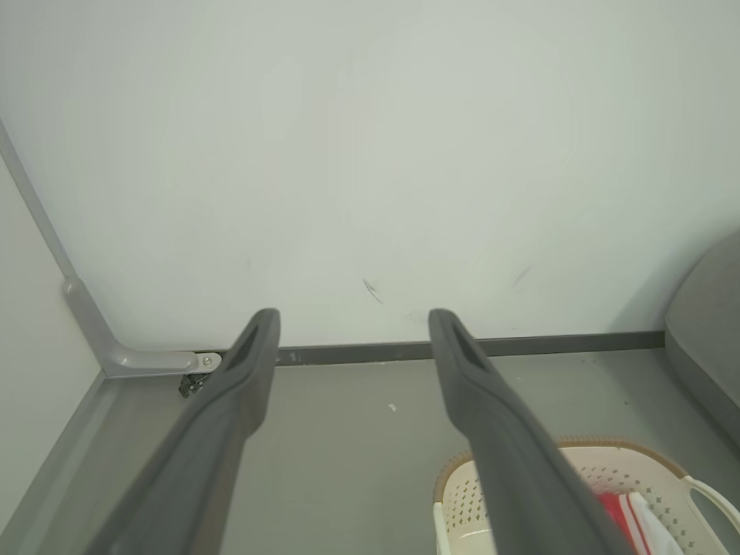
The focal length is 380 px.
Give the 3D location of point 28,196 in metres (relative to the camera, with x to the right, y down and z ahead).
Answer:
(-0.469, -0.111, 0.485)

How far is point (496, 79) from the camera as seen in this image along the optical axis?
0.459m

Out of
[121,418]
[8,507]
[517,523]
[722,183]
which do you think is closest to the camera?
[517,523]

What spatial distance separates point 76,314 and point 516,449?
2.256ft

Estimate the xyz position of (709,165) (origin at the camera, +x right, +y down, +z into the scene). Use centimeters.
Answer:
(49.5, -16.3, 53.2)

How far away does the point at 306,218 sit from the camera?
1.830ft

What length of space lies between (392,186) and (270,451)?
1.460ft

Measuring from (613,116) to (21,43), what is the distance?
74.0 centimetres

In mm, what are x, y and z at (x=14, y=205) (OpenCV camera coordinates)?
(-463, -94, 459)

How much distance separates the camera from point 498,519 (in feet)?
0.211

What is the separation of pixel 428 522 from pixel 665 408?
1.505 ft

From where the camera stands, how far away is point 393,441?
0.599 m

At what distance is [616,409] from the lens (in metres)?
0.640

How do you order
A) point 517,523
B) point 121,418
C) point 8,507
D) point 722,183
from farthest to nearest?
point 121,418
point 722,183
point 8,507
point 517,523

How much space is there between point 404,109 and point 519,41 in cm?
15.5

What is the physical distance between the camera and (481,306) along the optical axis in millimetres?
674

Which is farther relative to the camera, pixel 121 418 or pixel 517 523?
pixel 121 418

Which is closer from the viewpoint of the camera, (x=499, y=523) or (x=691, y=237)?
(x=499, y=523)

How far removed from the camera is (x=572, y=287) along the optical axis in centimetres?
65.9

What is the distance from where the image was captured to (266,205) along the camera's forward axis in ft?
1.780

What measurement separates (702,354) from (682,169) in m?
0.283

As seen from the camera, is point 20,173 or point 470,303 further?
point 470,303

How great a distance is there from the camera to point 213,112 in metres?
0.464
